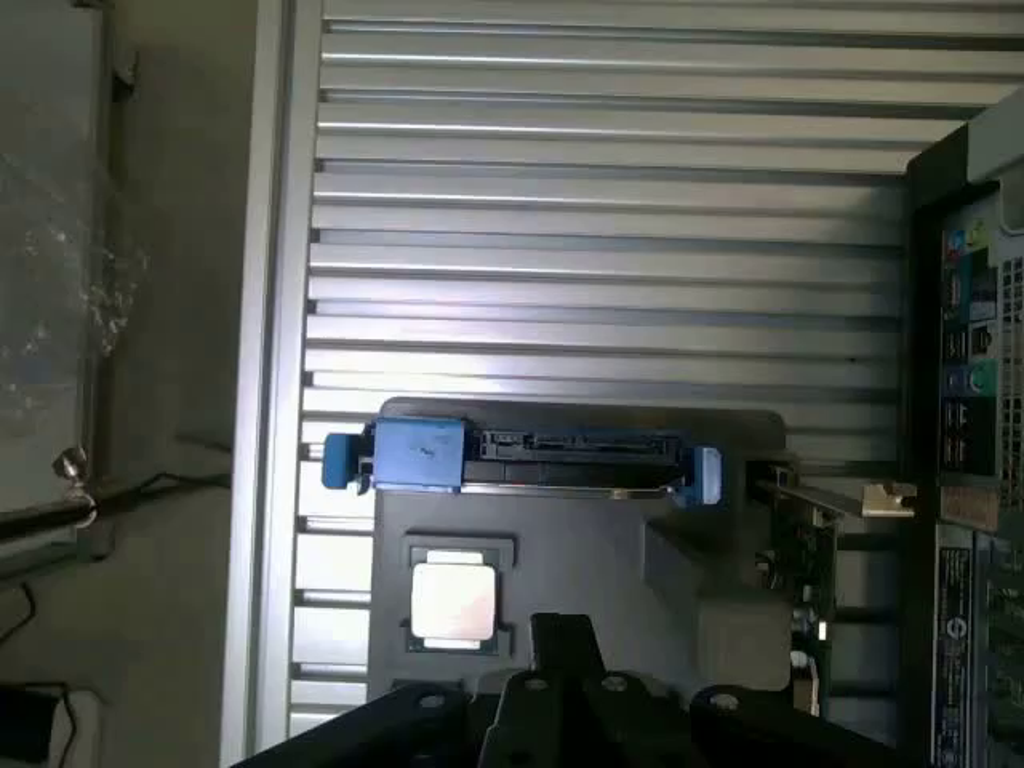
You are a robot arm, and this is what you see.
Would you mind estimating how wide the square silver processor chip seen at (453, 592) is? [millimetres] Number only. 42
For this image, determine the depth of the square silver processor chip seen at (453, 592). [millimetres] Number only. 320
